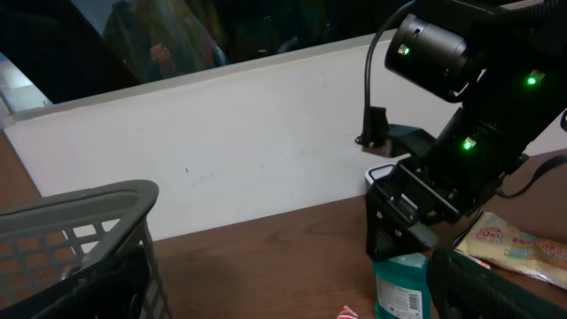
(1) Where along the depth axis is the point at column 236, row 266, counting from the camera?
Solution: 57.6 centimeters
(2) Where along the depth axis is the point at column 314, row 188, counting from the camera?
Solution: 71.4 centimeters
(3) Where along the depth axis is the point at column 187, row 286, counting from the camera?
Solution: 55.0 centimeters
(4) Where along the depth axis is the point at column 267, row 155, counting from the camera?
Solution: 67.4 centimeters
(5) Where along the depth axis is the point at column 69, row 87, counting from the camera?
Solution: 66.1 centimeters
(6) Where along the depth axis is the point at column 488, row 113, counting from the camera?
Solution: 20.6 centimeters
